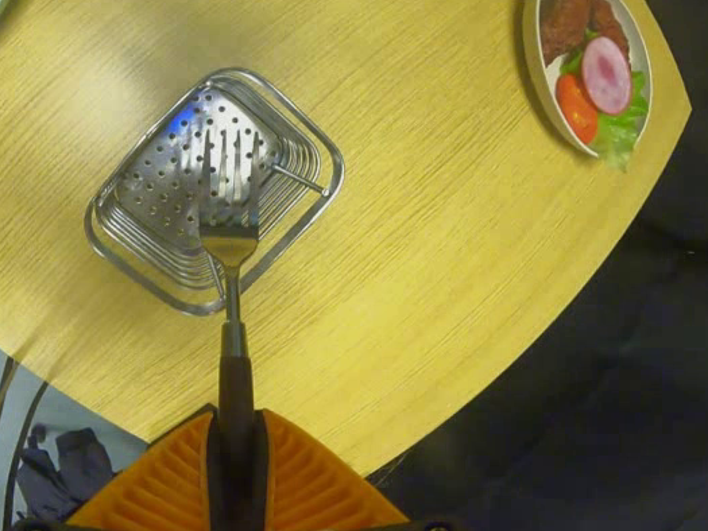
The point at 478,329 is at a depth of 40.3 centimetres.
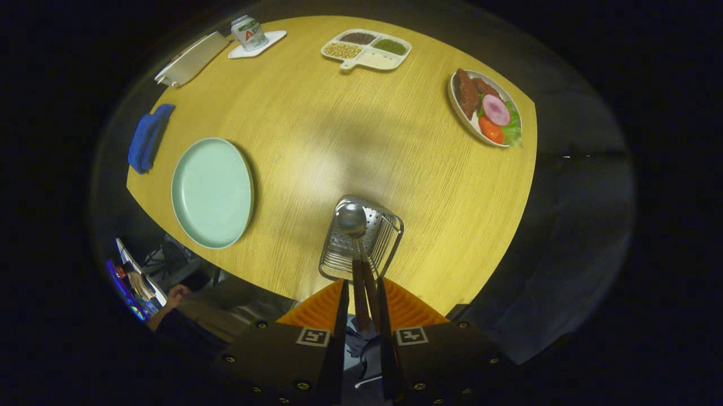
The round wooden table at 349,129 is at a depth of 26.1 centimetres.
